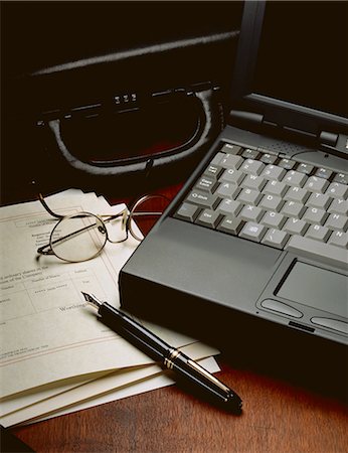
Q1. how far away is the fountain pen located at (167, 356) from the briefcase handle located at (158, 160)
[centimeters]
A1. 21.0cm.

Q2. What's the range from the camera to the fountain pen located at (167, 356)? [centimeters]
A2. 87.3cm.

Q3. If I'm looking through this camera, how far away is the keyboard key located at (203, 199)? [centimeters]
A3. 94.4cm.

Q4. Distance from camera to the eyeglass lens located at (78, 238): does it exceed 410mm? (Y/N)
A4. Y.

